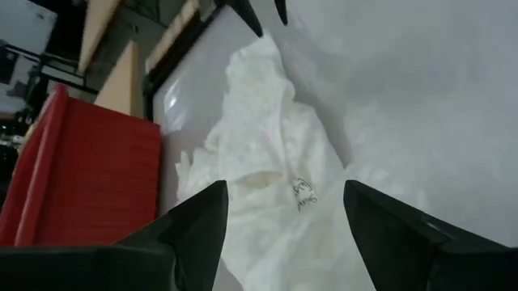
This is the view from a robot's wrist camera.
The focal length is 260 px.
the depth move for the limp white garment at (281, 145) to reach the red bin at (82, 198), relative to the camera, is farther
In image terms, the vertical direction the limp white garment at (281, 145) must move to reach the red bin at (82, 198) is down.
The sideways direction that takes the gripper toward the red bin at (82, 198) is left.
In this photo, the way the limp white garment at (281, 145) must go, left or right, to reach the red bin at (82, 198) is left.
